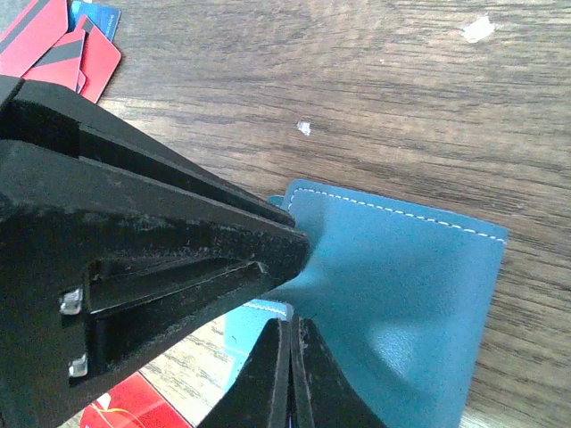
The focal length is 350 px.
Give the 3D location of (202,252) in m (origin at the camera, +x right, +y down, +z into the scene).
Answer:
(-0.019, 0.009, 0.080)

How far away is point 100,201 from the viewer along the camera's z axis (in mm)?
61

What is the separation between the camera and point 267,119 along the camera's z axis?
0.142 meters

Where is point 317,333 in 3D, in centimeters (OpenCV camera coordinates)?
(0.8, 2.8, 8.2)

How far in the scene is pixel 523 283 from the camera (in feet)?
0.316

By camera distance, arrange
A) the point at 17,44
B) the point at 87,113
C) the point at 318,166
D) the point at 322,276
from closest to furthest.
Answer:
the point at 87,113 → the point at 322,276 → the point at 318,166 → the point at 17,44

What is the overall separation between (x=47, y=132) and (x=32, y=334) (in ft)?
0.142

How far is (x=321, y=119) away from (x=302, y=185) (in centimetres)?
2.9

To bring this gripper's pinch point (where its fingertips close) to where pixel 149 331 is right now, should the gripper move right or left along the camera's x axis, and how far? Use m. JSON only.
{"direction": "left", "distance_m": 0.037}

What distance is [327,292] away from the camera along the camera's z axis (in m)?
0.104

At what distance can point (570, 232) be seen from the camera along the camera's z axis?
0.092 meters

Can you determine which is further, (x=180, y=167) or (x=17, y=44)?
(x=17, y=44)

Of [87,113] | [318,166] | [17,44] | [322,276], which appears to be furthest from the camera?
[17,44]

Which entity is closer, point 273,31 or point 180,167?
point 180,167

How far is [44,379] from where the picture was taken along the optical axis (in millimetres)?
70

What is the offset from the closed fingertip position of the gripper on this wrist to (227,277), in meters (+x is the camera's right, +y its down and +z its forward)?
(-0.018, -0.016, 0.006)

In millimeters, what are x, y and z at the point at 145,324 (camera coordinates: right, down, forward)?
(-37, 29, 92)

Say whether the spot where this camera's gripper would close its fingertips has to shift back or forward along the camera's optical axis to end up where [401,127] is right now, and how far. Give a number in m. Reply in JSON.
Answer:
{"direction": "forward", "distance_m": 0.021}

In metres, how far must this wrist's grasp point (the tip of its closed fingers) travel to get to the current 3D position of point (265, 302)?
0.016

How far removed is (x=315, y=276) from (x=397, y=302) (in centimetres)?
2.6

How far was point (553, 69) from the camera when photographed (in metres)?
0.096

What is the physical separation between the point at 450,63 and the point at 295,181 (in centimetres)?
6.2

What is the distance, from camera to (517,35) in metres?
0.101

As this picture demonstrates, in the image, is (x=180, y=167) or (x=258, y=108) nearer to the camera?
(x=180, y=167)

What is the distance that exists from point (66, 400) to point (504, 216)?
123 mm

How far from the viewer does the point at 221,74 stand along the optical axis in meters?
0.157

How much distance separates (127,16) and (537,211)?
0.217 metres
